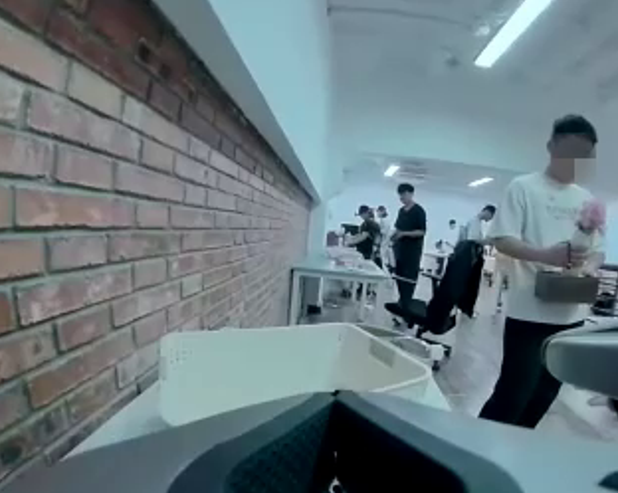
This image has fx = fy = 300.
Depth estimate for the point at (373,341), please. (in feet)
about 1.7 ft

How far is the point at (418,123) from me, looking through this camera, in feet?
about 10.6 ft

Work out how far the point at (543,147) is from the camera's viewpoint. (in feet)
about 9.9 ft

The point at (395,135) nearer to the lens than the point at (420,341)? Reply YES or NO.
NO

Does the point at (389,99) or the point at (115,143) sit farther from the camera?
the point at (389,99)

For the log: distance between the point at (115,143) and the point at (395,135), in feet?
about 11.0 ft

